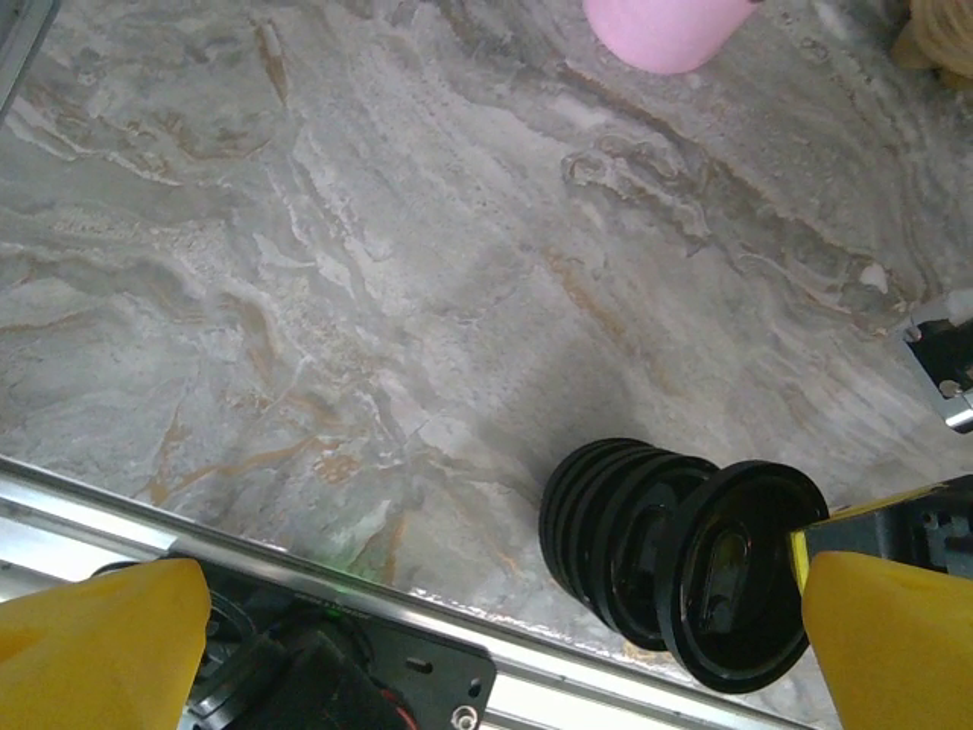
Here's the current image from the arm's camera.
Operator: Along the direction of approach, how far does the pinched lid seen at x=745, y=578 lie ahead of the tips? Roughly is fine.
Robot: roughly 12 centimetres
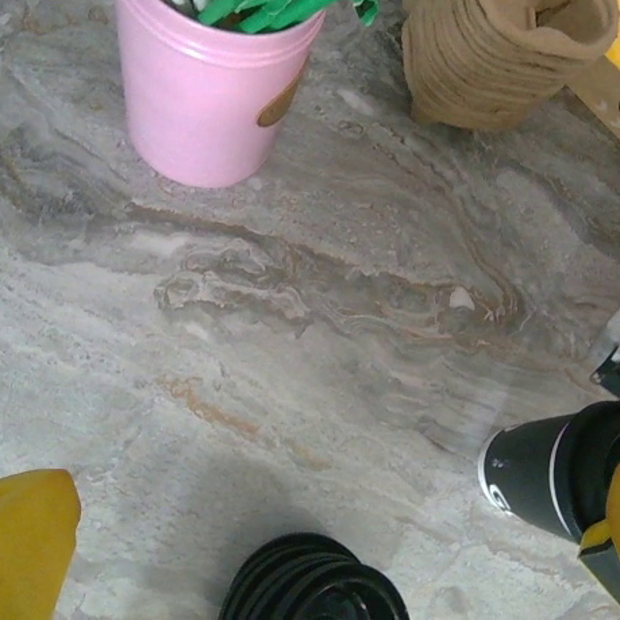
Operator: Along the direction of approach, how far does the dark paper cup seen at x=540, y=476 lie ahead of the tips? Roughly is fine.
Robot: roughly 16 centimetres
